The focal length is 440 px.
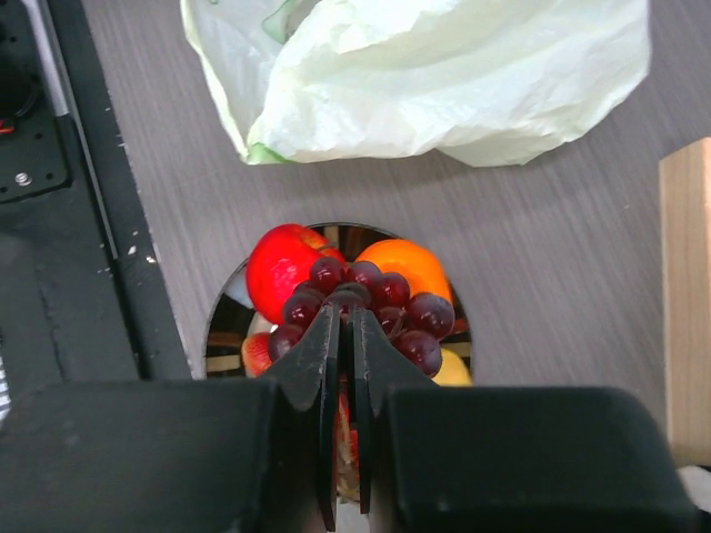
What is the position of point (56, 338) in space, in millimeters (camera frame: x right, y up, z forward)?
(-260, -62, 371)

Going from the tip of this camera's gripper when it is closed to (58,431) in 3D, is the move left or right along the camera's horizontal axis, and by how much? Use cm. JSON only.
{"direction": "left", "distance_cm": 1.9}

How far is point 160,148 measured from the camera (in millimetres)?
406

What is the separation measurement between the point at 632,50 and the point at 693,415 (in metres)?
0.302

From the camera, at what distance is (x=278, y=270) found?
30.3 centimetres

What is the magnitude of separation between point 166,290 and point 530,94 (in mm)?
341

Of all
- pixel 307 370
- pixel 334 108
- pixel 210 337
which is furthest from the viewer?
pixel 210 337

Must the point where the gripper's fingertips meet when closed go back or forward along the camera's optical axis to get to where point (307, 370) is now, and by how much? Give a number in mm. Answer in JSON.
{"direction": "back", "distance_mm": 61}

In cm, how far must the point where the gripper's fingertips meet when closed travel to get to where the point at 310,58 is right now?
18.2

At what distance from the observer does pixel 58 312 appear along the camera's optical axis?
1.229 ft

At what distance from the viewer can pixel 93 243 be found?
387 millimetres

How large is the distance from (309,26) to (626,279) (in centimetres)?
35.7

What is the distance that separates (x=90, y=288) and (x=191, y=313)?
0.092 m

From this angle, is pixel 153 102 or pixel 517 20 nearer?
pixel 517 20

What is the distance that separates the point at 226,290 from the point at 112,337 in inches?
4.42

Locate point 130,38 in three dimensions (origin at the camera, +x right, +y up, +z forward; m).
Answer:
(-0.221, 0.222, 0.420)

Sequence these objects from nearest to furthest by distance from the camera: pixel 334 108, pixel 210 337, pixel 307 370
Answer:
1. pixel 307 370
2. pixel 334 108
3. pixel 210 337

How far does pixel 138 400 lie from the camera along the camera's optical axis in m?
0.033

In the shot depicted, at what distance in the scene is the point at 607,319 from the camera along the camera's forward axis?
40.2 cm

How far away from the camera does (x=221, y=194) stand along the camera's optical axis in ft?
1.317

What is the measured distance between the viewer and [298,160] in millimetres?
292

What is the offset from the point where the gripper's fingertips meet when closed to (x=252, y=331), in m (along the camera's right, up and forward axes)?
(-0.086, -0.038, 0.221)

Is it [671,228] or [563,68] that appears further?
[671,228]

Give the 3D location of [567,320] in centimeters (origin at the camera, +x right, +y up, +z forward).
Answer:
(19.4, -5.0, 40.0)

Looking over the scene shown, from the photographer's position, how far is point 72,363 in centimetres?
36.9

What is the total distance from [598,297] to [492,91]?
0.227 meters
